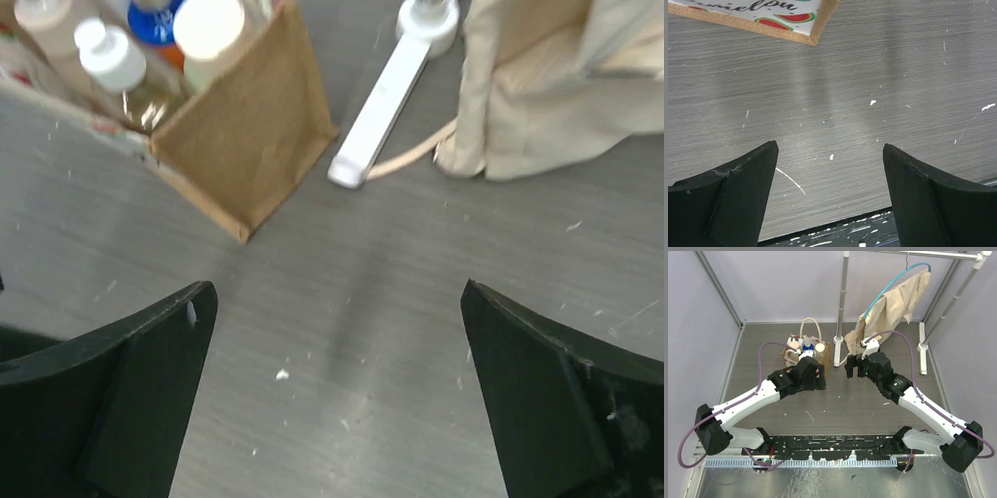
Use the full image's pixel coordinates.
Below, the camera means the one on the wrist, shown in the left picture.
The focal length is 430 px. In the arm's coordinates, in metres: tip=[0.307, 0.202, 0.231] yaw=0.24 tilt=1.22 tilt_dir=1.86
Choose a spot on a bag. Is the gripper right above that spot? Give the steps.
Bag: pixel (245, 137)
Where the gripper would land: (378, 351)
Gap right in the picture ~ -0.083 m
Gap up in the picture ~ 0.140 m
Picture right, in the arm's axes = (cos(yaw), sin(yaw)) = (cos(0.24), sin(0.24)) = (0.971, 0.238)
Picture up, in the arm's axes = (-sin(yaw), cos(yaw)) = (-0.238, 0.971)
Move = gap right * picture right + gap up * picture up = -0.083 * (0.971, 0.238) + 0.140 * (-0.238, 0.971) = (-0.114, 0.116) m
Target = tip + move = (0.307, 0.202) + (-0.114, 0.116) = (0.193, 0.318) m
Distance to move = sqrt((-0.114)**2 + 0.116**2) = 0.163 m
Lined up (within 0.02 m)? 0.163 >= 0.02, so no
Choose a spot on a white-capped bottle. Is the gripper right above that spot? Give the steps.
White-capped bottle: pixel (109, 56)
Where the gripper would land: (378, 351)
Gap right in the picture ~ -0.134 m
Gap up in the picture ~ 0.146 m
Picture right, in the arm's axes = (cos(yaw), sin(yaw)) = (cos(0.24), sin(0.24)) = (0.971, 0.238)
Picture up, in the arm's axes = (-sin(yaw), cos(yaw)) = (-0.238, 0.971)
Move = gap right * picture right + gap up * picture up = -0.134 * (0.971, 0.238) + 0.146 * (-0.238, 0.971) = (-0.165, 0.110) m
Target = tip + move = (0.307, 0.202) + (-0.165, 0.110) = (0.142, 0.312) m
Distance to move = sqrt((-0.165)**2 + 0.110**2) = 0.198 m
Lined up (within 0.02 m)? 0.198 >= 0.02, so no
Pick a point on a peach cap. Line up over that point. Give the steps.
Peach cap: pixel (208, 24)
Where the gripper would land: (378, 351)
Gap right in the picture ~ -0.089 m
Gap up in the picture ~ 0.184 m
Picture right, in the arm's axes = (cos(yaw), sin(yaw)) = (cos(0.24), sin(0.24)) = (0.971, 0.238)
Picture up, in the arm's axes = (-sin(yaw), cos(yaw)) = (-0.238, 0.971)
Move = gap right * picture right + gap up * picture up = -0.089 * (0.971, 0.238) + 0.184 * (-0.238, 0.971) = (-0.130, 0.157) m
Target = tip + move = (0.307, 0.202) + (-0.130, 0.157) = (0.177, 0.359) m
Distance to move = sqrt((-0.130)**2 + 0.157**2) = 0.204 m
Lined up to begin with (within 0.02 m)? 0.204 >= 0.02, so no
